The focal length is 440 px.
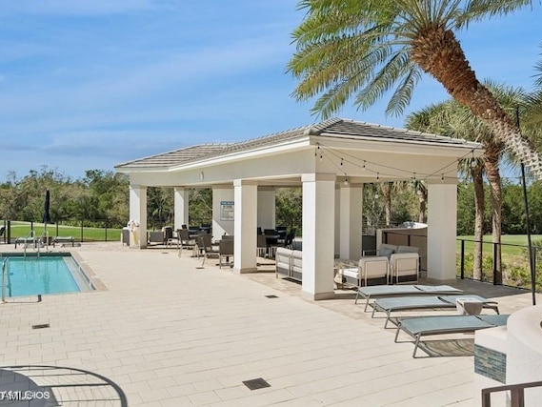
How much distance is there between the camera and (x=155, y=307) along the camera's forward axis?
10.4m

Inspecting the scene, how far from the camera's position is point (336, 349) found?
7375 millimetres

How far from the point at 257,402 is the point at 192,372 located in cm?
140

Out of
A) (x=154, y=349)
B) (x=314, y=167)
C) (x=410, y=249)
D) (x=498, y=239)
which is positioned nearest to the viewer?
(x=154, y=349)

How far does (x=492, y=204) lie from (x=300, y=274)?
1171 centimetres

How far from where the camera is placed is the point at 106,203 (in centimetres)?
4196

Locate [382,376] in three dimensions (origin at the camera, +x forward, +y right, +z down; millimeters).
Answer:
(6206, 1583, 2449)

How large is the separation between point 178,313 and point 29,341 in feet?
10.1

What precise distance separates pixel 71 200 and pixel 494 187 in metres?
37.2

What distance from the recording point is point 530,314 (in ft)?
17.2

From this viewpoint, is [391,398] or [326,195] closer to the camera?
[391,398]

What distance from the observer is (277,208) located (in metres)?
38.0

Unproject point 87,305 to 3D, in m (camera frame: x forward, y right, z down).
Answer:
(10.55, -4.43, 2.46)

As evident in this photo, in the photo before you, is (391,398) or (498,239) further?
(498,239)

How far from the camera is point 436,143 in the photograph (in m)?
12.5

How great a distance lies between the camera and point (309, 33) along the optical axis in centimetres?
1018

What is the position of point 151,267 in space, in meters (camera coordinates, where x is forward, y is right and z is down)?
(17.12, -4.66, 2.50)

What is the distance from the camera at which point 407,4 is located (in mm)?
8827

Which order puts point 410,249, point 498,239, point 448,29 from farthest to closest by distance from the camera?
point 498,239
point 410,249
point 448,29

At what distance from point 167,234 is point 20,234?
13760mm

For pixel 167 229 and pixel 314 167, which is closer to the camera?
pixel 314 167

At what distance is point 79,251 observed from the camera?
73.9 feet

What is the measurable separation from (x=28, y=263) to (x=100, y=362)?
51.6 feet
